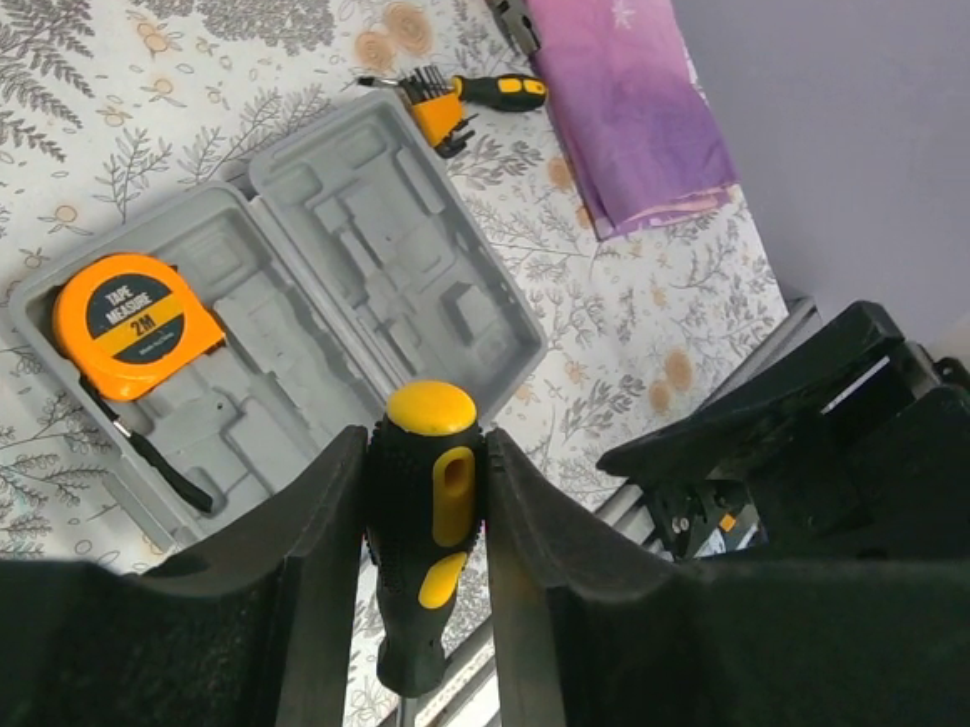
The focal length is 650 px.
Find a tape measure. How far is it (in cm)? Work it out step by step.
Location: (131, 321)
Opposite edges: (73, 359), (185, 284)
Size in pixels = √((185 - 73)² + (359 - 284)²) = 135 px
Physical size ≈ 5.8 cm
Depth = focal length × physical size / size in pixels = 650 × 5.8 / 135 = 27.9 cm
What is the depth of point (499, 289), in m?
0.430
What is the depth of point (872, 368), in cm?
25.5
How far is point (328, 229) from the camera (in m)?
0.365
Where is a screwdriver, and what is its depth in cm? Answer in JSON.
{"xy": [422, 503], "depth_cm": 12.9}
